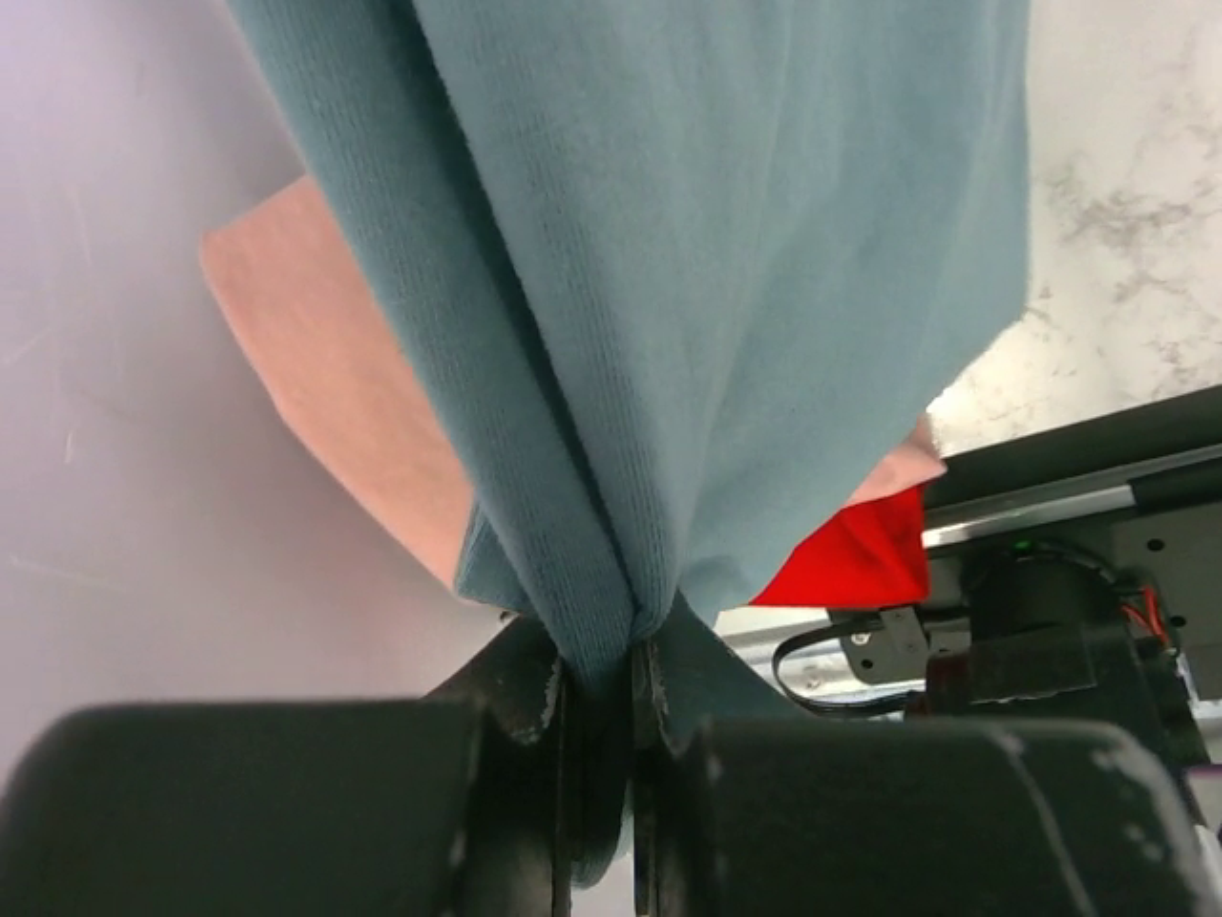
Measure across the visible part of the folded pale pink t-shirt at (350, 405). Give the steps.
Actual size ≈ 18.8 cm
Edge pixels: (250, 212), (441, 580)
Size in the image = √((441 - 250)² + (580 - 212)²) = 415 px
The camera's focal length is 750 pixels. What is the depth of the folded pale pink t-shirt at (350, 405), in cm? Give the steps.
Depth = focal length · actual size / size in the image = 750 · 18.8 / 415 = 34.0 cm
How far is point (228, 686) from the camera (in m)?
0.333
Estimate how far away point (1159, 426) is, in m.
0.312
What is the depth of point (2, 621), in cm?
27.0
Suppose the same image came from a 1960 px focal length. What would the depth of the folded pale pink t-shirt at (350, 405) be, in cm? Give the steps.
Depth = focal length · actual size / size in the image = 1960 · 18.8 / 415 = 88.8 cm
